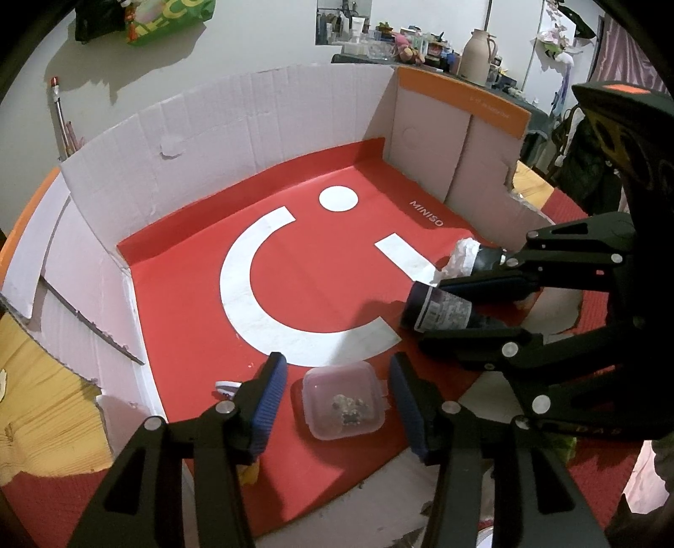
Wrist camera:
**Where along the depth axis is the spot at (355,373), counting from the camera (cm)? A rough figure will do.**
12 centimeters.

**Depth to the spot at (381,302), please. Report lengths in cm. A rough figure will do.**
15 centimeters.

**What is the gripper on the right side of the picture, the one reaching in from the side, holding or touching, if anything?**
It appears to be holding a small dark cylindrical container with a label between its fingers.

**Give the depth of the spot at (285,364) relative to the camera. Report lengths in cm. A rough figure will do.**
12 centimeters.

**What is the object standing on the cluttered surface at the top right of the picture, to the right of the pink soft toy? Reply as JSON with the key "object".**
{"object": "beige jug"}

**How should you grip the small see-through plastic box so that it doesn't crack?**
Gently, by its opposite sides

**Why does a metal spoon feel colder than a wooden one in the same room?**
Metal conducts heat away from your hand faster than wood does, so it feels colder even at the same temperature.

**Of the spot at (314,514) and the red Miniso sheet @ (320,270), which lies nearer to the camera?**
The spot at (314,514).

